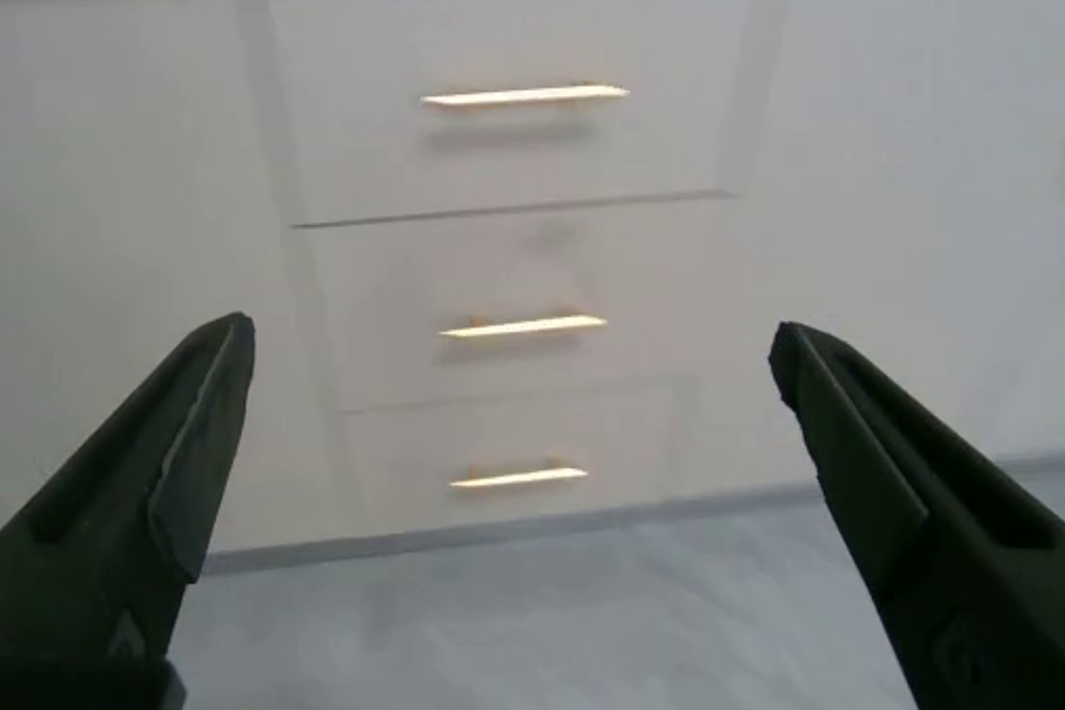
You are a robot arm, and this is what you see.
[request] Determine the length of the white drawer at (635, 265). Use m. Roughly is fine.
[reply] 0.42
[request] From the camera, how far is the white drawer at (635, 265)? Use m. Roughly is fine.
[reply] 0.66
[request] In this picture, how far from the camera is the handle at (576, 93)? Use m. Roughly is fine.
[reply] 0.53
